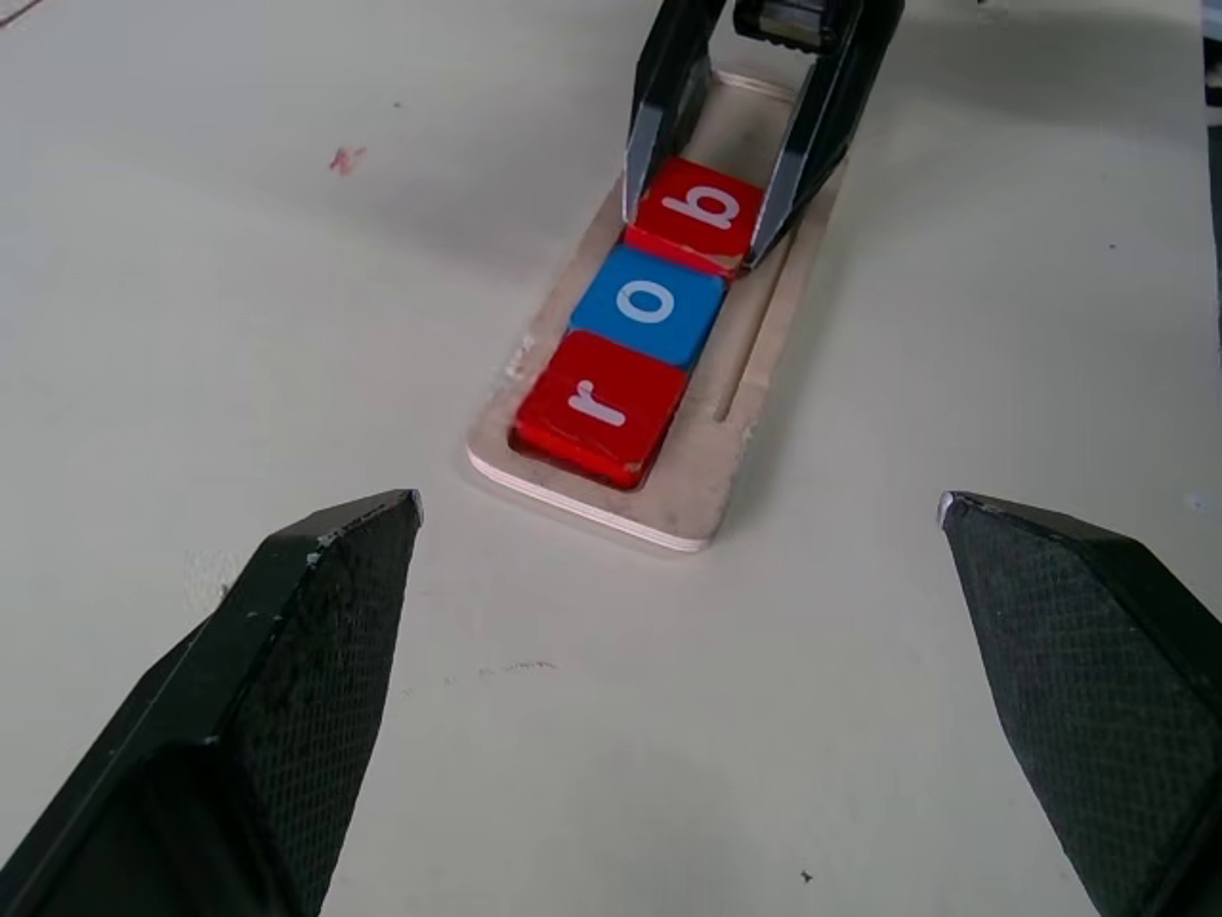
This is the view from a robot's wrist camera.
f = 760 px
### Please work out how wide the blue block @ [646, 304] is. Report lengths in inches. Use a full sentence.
The true width of the blue block @ [646, 304] is 1.2 inches.

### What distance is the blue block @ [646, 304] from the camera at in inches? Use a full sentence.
The depth of the blue block @ [646, 304] is 7.3 inches.

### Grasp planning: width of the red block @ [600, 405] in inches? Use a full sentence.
To grasp the red block @ [600, 405], the gripper must open about 1.2 inches.

